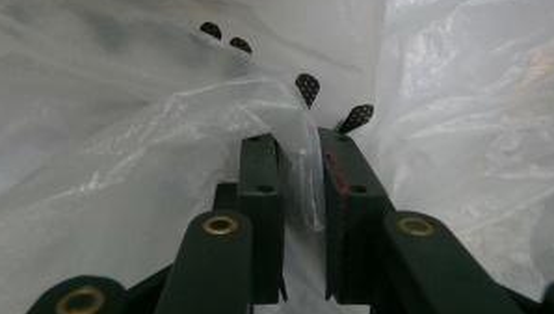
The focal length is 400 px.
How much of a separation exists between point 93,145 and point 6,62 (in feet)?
0.150

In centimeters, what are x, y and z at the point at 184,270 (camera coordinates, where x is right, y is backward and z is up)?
(-1.5, -6.5, -1.8)

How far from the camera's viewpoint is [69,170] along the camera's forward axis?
0.465ft

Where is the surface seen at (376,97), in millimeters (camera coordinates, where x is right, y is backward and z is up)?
(40, -166, 24)

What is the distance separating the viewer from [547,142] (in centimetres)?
18.1

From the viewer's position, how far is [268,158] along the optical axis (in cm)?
10.2

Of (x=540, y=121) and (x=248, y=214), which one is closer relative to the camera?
(x=248, y=214)

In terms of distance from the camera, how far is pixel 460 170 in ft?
0.572

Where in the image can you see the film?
[298,147]

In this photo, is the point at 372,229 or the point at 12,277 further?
the point at 12,277

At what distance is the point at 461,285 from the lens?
6.4cm

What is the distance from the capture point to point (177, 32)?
15.7 centimetres

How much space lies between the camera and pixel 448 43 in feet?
0.565

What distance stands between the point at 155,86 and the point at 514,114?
15.2 cm

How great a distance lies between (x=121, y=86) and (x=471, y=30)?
0.148 metres

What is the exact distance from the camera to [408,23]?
0.169 meters

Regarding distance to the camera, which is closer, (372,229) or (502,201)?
(372,229)

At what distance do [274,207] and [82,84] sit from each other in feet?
0.357
